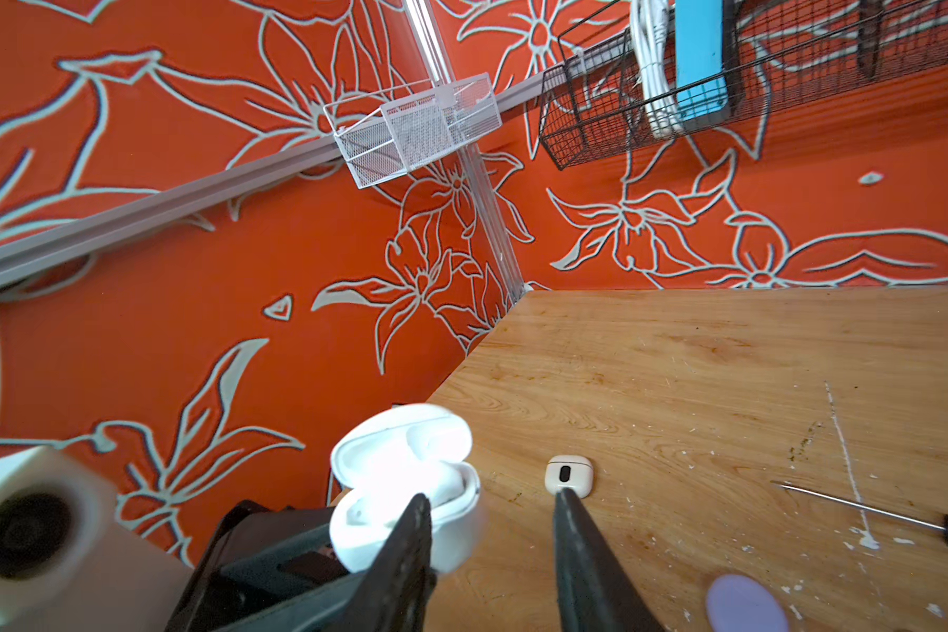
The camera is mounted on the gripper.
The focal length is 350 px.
To slide the lilac case at (747,602) away from the centre of the photo, which side of it should I push, left or right?
left
Would the left arm have the shorter reach to the lilac case at (747,602), if arms stood at the photo's left and right edges?
no
